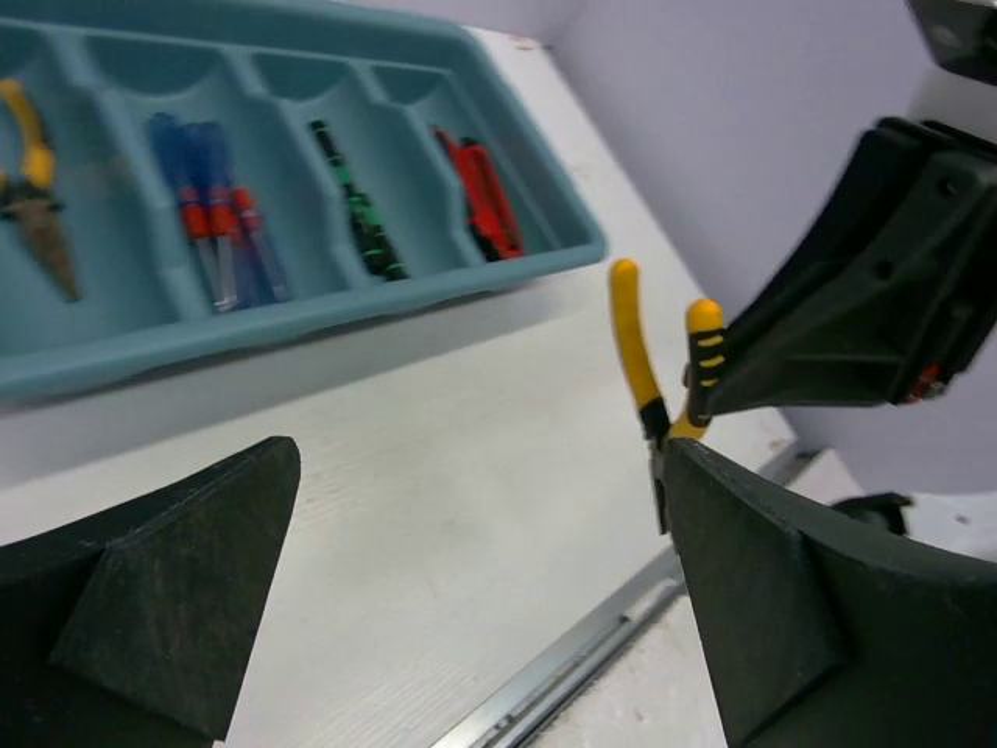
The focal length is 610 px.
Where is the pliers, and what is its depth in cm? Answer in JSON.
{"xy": [25, 198], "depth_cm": 36.3}
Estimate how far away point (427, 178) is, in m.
0.524
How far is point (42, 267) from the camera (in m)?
0.359
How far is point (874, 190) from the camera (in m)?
0.218
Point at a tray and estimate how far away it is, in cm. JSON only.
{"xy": [260, 69], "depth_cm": 50.2}
